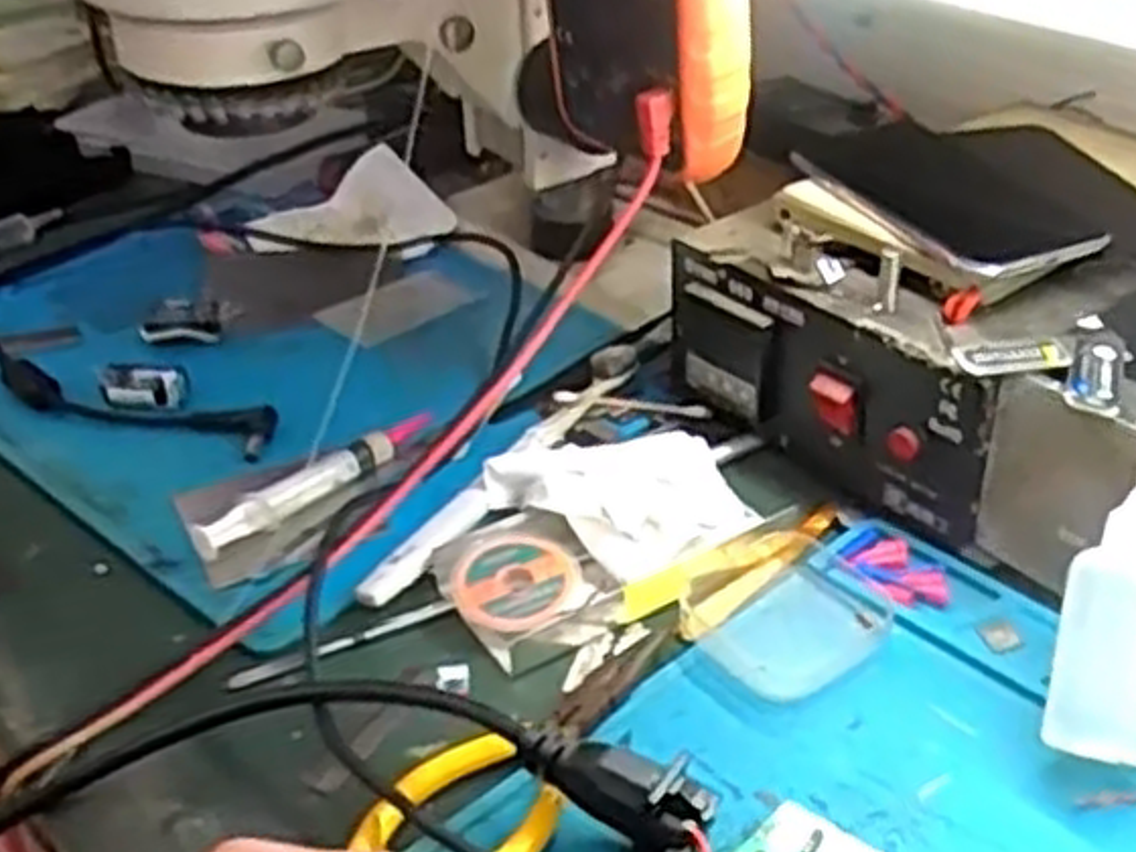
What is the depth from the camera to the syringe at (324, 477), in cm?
53.7
